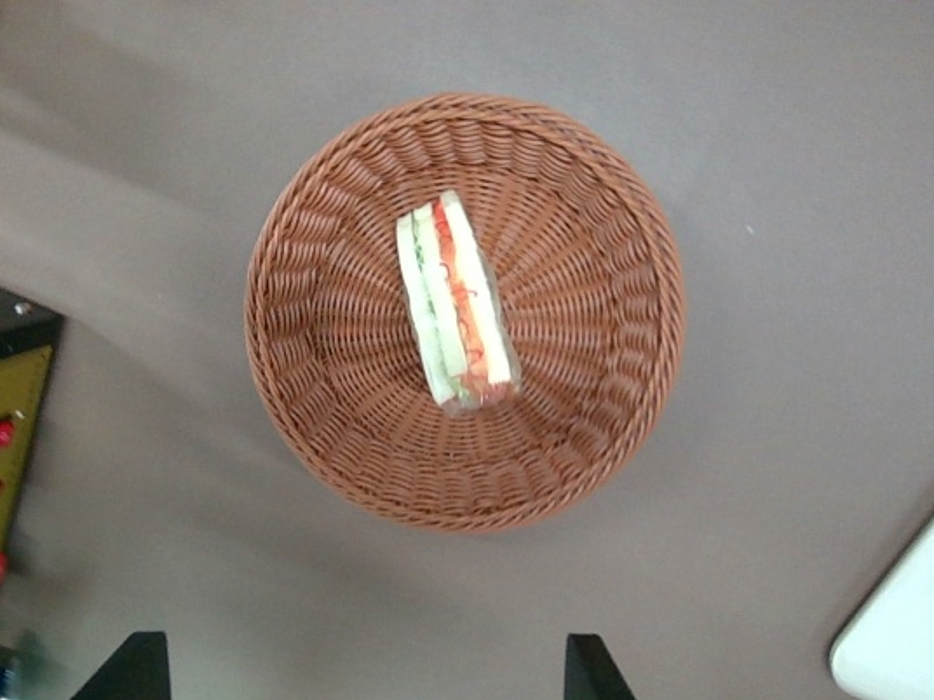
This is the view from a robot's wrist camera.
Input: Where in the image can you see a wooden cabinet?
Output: I'd need a view that shows the wooden cabinet, and this one doesn't.
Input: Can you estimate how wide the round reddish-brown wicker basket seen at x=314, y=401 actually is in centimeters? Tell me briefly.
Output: Best guess: 29.1 centimeters.
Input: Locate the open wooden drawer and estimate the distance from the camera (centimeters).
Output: I don't see the open wooden drawer anywhere in the frame.
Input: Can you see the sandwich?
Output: Yep.
